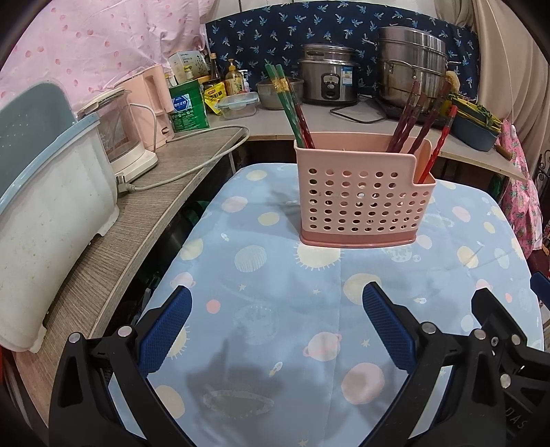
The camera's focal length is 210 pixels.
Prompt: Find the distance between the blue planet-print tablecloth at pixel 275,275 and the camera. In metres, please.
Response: 0.271 m

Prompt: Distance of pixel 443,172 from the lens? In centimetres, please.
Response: 56.9 cm

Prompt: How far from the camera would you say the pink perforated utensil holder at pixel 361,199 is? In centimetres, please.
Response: 23.5 cm

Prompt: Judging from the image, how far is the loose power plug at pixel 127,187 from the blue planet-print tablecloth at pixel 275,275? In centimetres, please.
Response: 33.4 cm

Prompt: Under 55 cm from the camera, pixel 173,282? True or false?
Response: true

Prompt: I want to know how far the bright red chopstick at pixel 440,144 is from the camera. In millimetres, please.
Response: 208 mm

